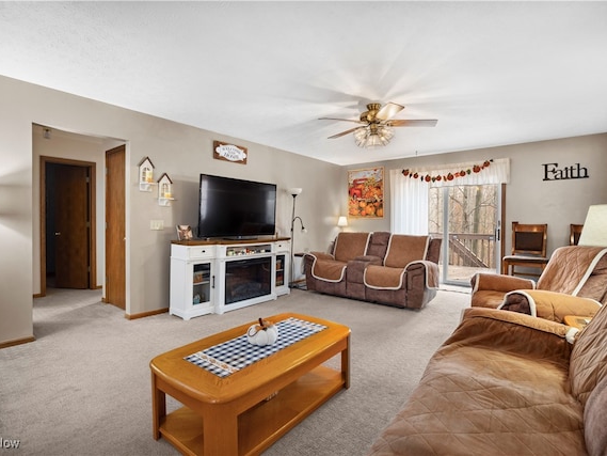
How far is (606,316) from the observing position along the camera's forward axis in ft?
4.29

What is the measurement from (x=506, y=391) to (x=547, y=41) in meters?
2.25

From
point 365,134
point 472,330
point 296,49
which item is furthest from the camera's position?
point 365,134

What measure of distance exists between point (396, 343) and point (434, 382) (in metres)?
1.75

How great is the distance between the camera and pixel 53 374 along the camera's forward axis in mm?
2262

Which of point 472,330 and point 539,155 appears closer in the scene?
point 472,330

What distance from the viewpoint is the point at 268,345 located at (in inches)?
71.8

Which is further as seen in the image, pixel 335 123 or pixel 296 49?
pixel 335 123

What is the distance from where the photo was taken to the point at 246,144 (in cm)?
476

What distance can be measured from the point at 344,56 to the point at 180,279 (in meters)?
2.82

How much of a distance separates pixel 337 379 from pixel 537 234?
167 inches

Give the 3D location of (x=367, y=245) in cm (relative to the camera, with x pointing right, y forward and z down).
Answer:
(104, 515, 28)

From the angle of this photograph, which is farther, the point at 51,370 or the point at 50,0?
the point at 51,370

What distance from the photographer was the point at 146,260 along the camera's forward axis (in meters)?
3.67

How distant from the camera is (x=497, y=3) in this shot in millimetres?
1763

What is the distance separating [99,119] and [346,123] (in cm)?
273

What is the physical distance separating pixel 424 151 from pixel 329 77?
3.31 m

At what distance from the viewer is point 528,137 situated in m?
4.52

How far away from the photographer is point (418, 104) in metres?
3.24

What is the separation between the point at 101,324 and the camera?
3340 millimetres

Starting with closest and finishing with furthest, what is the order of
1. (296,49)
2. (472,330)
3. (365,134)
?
1. (472,330)
2. (296,49)
3. (365,134)

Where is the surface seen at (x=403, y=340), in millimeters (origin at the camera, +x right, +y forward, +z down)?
(953, 3007, 1065)

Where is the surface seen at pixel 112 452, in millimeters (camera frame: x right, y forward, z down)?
(-920, 1516, 1079)
